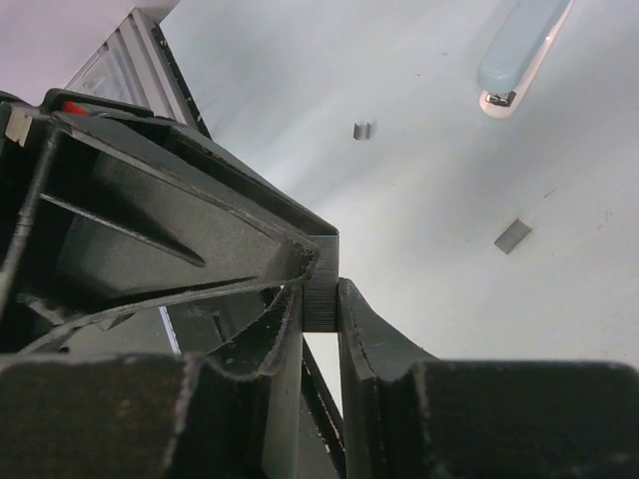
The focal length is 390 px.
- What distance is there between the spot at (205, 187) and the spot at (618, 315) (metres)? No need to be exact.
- My estimate is 0.28 m.
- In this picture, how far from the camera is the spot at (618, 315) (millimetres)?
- Looks like 258 mm.
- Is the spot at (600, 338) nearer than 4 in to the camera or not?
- no
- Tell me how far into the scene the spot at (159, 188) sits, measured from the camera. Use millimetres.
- Somewhere near 108 mm.
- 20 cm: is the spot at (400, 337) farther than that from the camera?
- no
